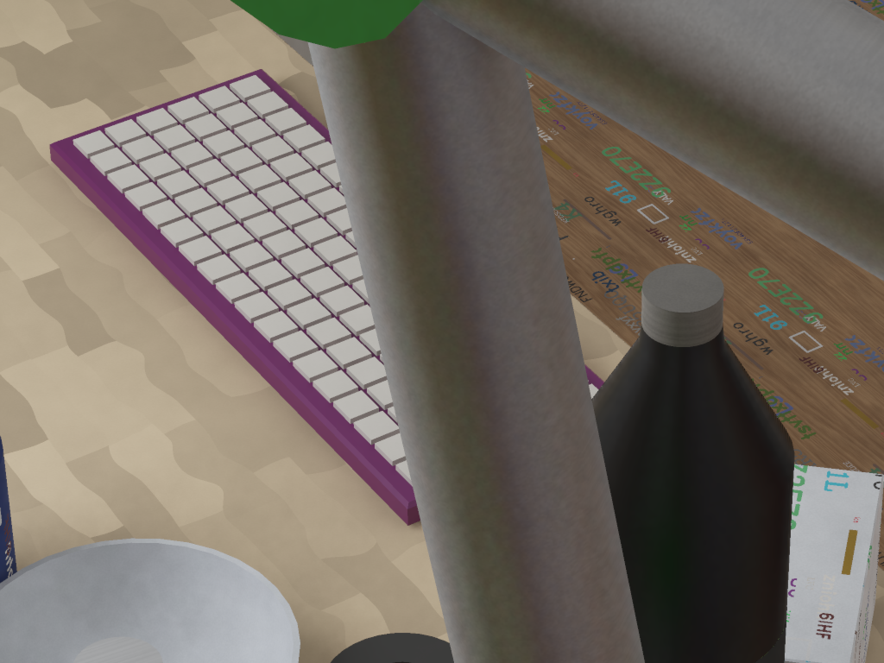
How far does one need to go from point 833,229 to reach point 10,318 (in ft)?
2.900

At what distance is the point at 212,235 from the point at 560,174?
5.056 feet

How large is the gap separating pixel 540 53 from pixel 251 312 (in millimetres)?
790

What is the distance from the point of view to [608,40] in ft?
3.510

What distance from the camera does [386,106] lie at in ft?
3.689

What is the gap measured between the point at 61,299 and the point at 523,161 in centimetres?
78.4

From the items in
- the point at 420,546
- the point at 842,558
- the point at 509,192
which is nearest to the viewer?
the point at 509,192

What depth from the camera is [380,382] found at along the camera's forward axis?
1.816 meters

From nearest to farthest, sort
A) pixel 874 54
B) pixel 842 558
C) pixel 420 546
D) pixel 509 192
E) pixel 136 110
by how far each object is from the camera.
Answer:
pixel 874 54 < pixel 509 192 < pixel 842 558 < pixel 420 546 < pixel 136 110

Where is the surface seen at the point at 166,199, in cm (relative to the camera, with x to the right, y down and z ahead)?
(-14.2, -6.8, 194.3)

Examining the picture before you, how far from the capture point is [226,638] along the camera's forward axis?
1675 mm

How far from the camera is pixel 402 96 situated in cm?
112.2

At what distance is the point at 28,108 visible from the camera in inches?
80.30

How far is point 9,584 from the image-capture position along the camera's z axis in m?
1.664

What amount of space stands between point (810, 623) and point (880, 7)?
2.129 meters

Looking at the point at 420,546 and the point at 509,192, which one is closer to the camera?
the point at 509,192

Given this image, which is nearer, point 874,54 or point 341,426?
point 874,54

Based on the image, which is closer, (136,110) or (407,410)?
(407,410)

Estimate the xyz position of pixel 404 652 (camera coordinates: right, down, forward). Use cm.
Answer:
(-1.7, 14.1, 166.0)

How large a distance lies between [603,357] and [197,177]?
0.814 feet

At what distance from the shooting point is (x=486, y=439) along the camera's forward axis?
1.187 meters

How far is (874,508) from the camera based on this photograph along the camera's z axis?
1.644m

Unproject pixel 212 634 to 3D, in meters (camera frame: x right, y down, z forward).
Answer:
(-0.102, 0.135, 1.679)
